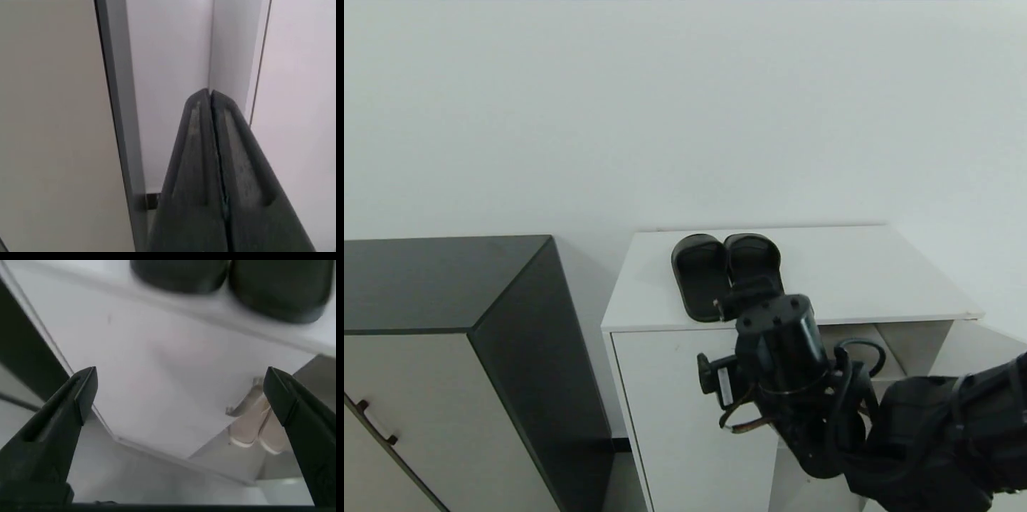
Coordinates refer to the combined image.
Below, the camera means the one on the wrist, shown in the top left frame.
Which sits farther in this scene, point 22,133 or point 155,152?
point 155,152

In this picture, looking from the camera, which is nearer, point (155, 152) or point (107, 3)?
point (107, 3)

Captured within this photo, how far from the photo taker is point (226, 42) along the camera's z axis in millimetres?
483

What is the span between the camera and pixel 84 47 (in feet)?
1.136

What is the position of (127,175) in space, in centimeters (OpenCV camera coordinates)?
(-5.4, 6.8, 47.7)

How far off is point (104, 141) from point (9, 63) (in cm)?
14.0

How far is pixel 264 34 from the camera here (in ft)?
1.121

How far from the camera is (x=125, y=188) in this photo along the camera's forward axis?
49.4cm

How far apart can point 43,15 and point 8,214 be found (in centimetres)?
32.2

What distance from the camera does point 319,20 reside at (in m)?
0.335

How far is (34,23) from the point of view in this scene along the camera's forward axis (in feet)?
1.076

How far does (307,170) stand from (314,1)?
25.6 cm

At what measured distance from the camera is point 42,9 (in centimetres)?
32.0

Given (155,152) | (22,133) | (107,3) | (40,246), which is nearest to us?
(107,3)

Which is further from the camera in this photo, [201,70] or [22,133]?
[201,70]

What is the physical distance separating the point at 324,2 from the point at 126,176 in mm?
322

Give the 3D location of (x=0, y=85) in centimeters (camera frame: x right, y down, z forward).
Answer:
(-17.7, -4.3, 37.0)

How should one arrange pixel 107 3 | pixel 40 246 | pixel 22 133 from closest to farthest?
pixel 107 3
pixel 22 133
pixel 40 246

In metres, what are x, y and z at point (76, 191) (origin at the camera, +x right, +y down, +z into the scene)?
(-0.128, 0.091, 0.490)

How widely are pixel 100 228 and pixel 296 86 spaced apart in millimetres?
365

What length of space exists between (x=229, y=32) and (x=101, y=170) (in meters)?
0.254

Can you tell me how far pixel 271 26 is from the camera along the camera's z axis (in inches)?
13.27

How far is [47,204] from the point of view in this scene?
505 mm
